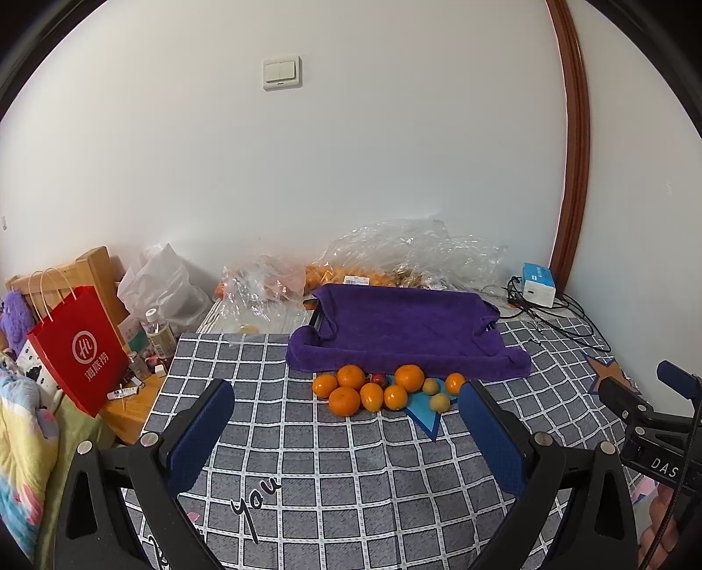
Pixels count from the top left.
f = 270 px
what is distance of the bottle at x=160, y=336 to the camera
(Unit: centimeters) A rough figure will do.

48 centimeters

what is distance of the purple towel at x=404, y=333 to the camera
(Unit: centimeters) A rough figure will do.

47 centimeters

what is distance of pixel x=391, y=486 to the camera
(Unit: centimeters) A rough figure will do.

24 centimeters

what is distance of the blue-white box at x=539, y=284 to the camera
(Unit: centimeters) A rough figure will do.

54 centimeters

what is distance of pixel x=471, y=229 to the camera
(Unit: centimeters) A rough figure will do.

63 centimeters

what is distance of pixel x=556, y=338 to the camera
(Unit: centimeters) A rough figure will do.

44 centimeters

